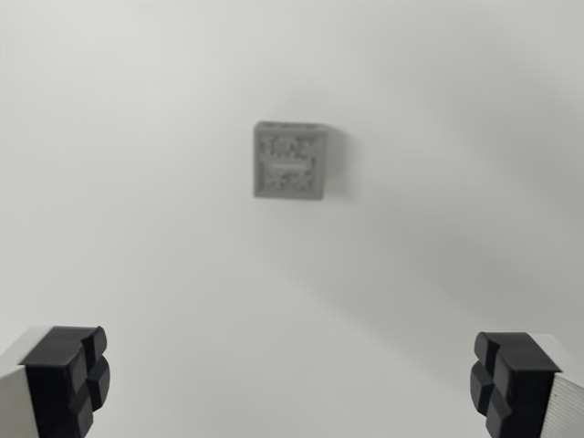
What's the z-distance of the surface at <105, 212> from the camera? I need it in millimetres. 411 millimetres
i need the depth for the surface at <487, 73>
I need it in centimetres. 38.2 centimetres
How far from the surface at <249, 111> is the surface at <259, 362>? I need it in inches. 9.5 inches
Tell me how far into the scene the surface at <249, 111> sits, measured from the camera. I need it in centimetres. 38.9 centimetres
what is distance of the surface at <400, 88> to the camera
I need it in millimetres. 385 millimetres
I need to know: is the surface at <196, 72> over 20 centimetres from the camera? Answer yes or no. yes
